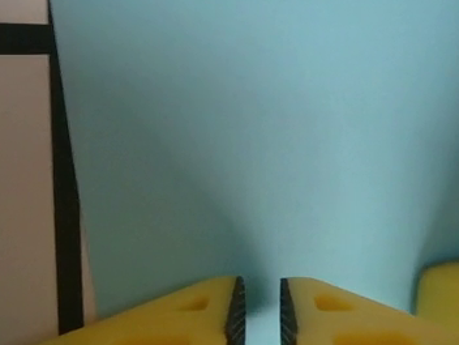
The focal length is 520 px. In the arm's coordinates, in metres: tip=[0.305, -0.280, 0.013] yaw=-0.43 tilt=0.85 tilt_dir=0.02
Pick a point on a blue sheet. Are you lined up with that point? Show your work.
Blue sheet: at (257, 56)
Spot straight below the gripper: (234, 286)
Error right in the image ≈ 0.005 m
Error up in the image ≈ 0.044 m
Image right, in the arm's axes = (cos(yaw), sin(yaw)) = (cos(-0.43), sin(-0.43)) = (0.909, -0.417)
Image up, in the arm's axes = (-sin(yaw), cos(yaw)) = (0.417, 0.909)
Move = error right × image right + error up × image up = 0.005 × (0.909, -0.417) + 0.044 × (0.417, 0.909) = (0.023, 0.038) m
Goal = tip + move = (0.305, -0.280) + (0.023, 0.038) = (0.328, -0.242) m
Length of the move = √(0.023² + 0.038²) = 0.044 m
Lined up (within 0.02 m)? 0.044 ≥ 0.02, so no
